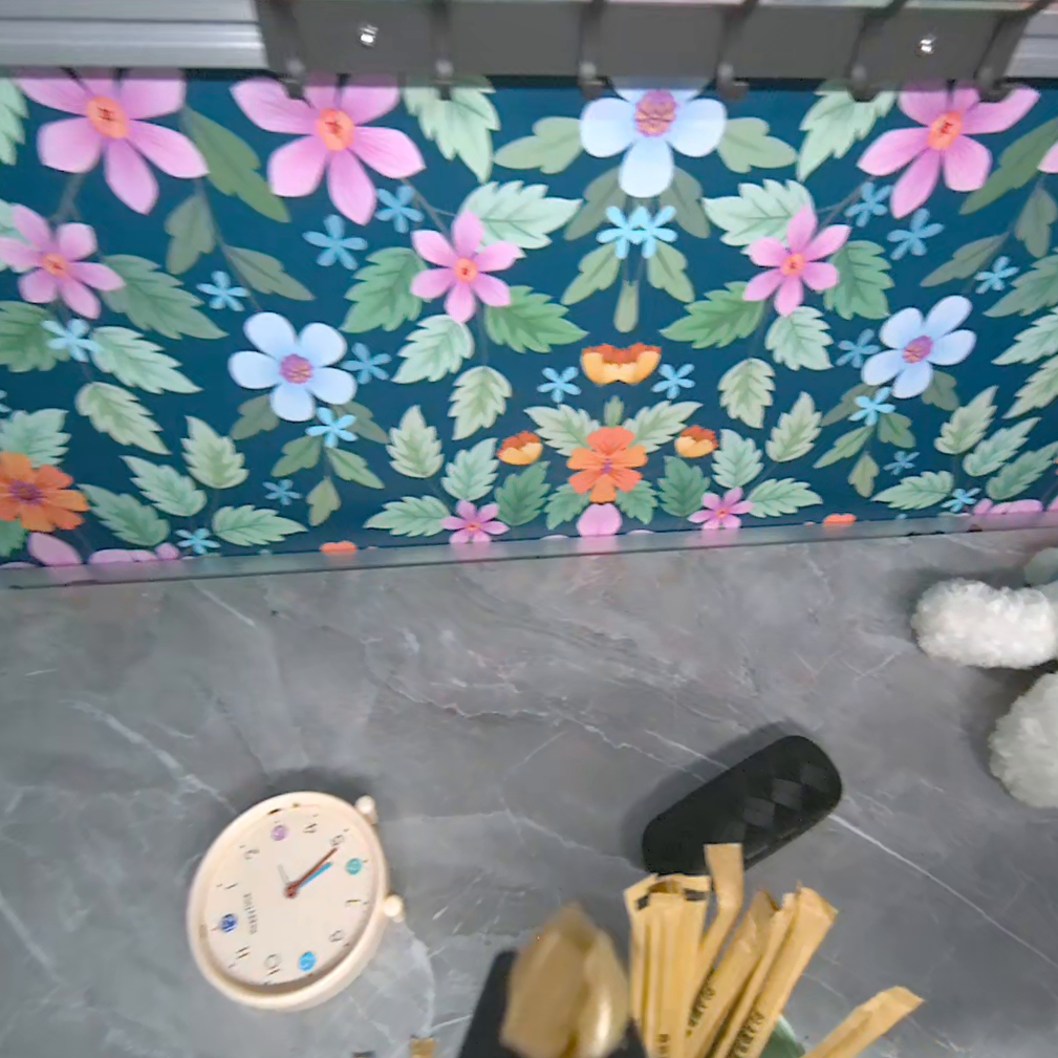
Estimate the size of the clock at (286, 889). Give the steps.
Real size ≈ 12.9 cm
Endpoints: (261, 802), (318, 1002)
Size in the image = √((318 − 261)² + (1002 − 802)²) = 208 px
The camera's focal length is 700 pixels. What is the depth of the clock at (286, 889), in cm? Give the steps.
Distance = focal length × real size ÷ size in the image = 700 × 12.9 ÷ 208 = 43.4 cm
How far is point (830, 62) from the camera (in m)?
0.386
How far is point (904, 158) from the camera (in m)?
0.471
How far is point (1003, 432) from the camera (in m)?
0.666
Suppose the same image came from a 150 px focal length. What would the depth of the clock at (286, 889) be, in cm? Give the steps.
Distance = focal length × real size ÷ size in the image = 150 × 12.9 ÷ 208 = 9.3 cm
